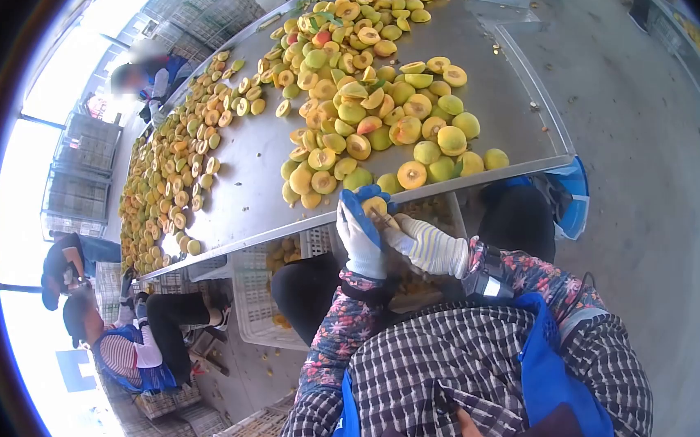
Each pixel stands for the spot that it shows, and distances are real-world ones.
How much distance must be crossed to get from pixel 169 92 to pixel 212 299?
1.421 meters

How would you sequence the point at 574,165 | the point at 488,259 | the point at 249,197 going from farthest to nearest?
the point at 249,197
the point at 574,165
the point at 488,259

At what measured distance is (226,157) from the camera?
0.792 metres

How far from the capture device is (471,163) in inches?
17.29

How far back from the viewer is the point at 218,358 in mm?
1231

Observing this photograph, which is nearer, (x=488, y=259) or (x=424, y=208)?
(x=488, y=259)

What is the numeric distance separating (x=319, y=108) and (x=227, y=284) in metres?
1.096

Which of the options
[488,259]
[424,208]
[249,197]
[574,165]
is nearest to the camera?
[488,259]

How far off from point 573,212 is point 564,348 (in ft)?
1.748

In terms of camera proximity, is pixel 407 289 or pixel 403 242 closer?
pixel 403 242

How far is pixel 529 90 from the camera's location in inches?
16.62

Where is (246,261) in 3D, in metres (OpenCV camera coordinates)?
(-0.424, 0.165, 0.947)

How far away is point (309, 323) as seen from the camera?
1.613ft

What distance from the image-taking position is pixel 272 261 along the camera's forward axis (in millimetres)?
1022

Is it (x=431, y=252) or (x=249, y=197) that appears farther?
(x=249, y=197)

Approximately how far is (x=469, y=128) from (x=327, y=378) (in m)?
0.534

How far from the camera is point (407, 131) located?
0.475 meters

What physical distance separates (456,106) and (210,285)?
1.372 m

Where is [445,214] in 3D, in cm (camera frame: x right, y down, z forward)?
(28.6, -1.6, 72.2)

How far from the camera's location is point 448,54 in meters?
0.532

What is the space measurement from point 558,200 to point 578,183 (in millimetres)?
108

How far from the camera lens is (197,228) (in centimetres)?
81.1

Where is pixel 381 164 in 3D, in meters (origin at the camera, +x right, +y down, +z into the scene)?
(0.070, -0.122, 0.560)
